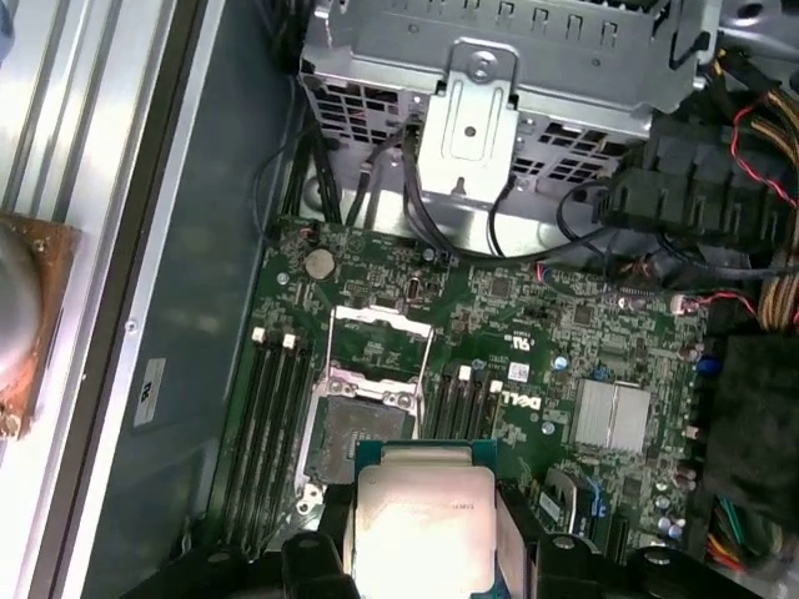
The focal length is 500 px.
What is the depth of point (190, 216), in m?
0.217
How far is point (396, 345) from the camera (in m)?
0.334
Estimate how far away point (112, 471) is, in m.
0.205
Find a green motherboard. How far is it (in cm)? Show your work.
Location: (528, 356)
Opposite edges: (236, 378), (678, 461)
Apparent span = sqrt((678 - 236)**2 + (461 - 378)**2) = 450 px
Physical span ~ 29.9 cm
Distance = focal length * physical span / apparent span = 500 * 29.9 / 450 = 33.2 cm
